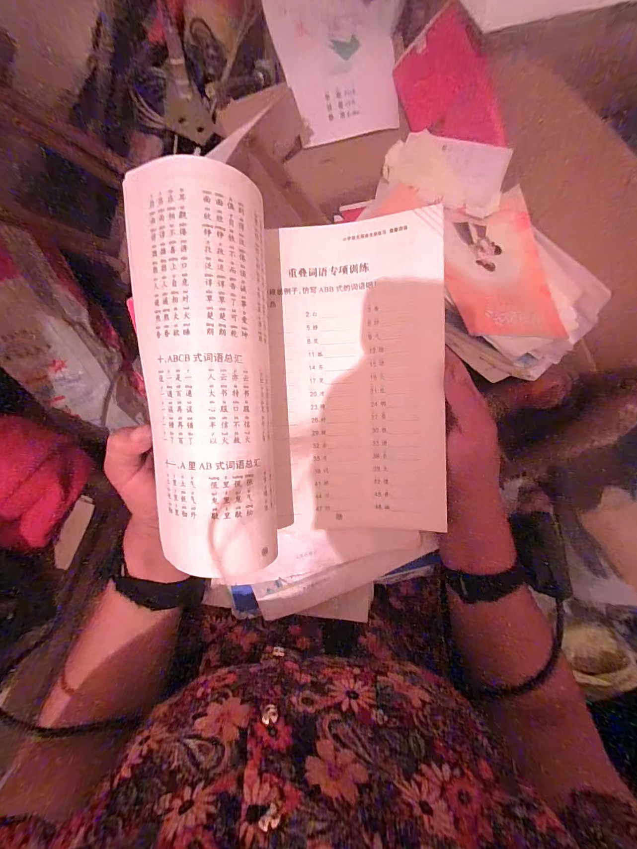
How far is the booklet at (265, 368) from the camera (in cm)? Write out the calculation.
Endpoints: (225, 163), (225, 582)
Physical size: about 31.1 cm
Size in the image = 582 - 163 = 419 px
Focal length: about 340 px
Depth = focal length * physical size / size in the image = 340 * 31.1 / 419 = 25.2 cm
